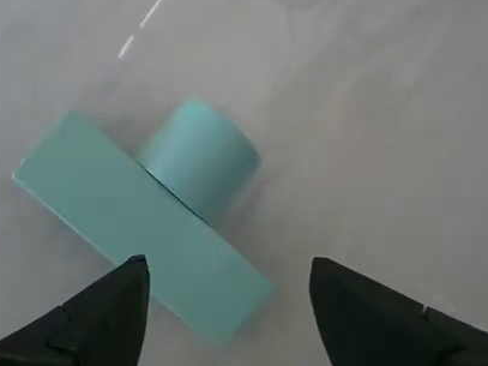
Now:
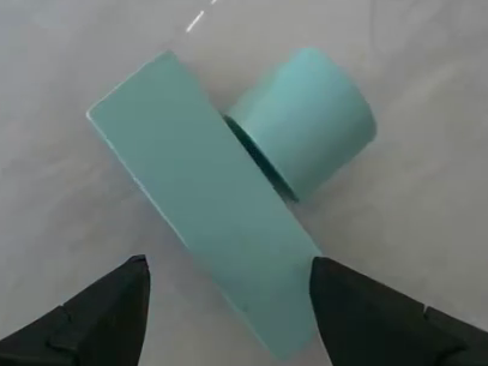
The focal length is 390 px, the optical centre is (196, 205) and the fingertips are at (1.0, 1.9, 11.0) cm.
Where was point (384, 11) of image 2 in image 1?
[296, 25]
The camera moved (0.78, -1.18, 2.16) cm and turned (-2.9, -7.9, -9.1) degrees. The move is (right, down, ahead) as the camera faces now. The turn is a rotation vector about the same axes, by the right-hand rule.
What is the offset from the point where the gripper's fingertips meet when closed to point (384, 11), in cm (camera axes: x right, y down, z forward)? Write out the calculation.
Match in image 1: (296, 25)
Lens distortion: small
Corrected for the turn = (296, 25) rotated by (2.9, 7.9, 9.1) degrees = (391, 14)
Parallax in x = 391 - 384 = 7 px, too small to triangulate
Estimated depth ≈ 11.2 cm
Right of the camera = (x - centre x) * depth / focal length = (384 - 196) * 11.2 / 390 = 5.4 cm
Down from the camera = (y - centre y) * depth / focal length = (11 - 205) * 11.2 / 390 = -5.6 cm
From the fingertips = (right, down, depth) - fingertips = (5.4, -5.6, 11.2) - (1.0, 1.9, 11.0) = (4.4, -7.5, 0.2) cm
Is that point where the fingertips would close? no
